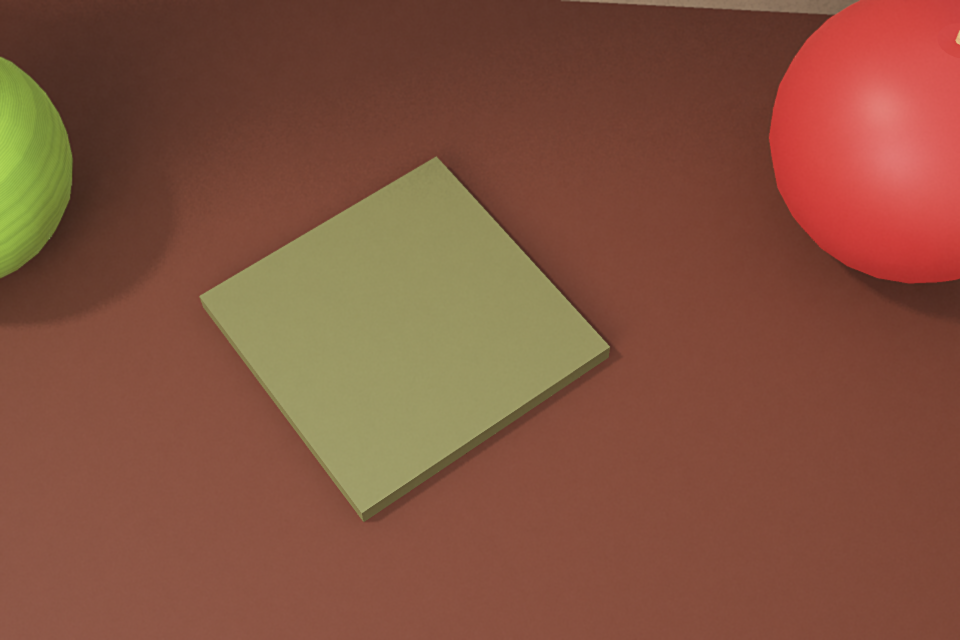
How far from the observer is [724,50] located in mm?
416

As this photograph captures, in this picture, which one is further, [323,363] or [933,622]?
[323,363]

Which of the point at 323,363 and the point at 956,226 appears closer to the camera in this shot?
the point at 956,226

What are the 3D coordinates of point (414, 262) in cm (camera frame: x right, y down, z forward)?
(-1.8, -1.5, 37.2)

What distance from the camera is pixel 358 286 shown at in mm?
368

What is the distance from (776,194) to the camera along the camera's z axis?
1.276 ft

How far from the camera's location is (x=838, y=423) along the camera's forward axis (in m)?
0.352

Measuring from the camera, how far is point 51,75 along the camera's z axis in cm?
41.5

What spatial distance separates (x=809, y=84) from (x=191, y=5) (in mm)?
197

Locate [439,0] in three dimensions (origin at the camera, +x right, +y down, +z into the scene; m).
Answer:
(-0.013, -0.099, 0.428)

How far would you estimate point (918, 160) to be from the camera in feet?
1.051

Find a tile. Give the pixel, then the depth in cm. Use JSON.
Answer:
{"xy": [402, 334], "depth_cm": 36.0}

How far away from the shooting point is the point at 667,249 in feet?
1.246

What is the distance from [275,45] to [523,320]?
0.412ft

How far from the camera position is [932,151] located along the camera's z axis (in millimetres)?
319

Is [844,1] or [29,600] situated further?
[844,1]

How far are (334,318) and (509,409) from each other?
5.3 centimetres

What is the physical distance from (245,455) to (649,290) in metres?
0.116
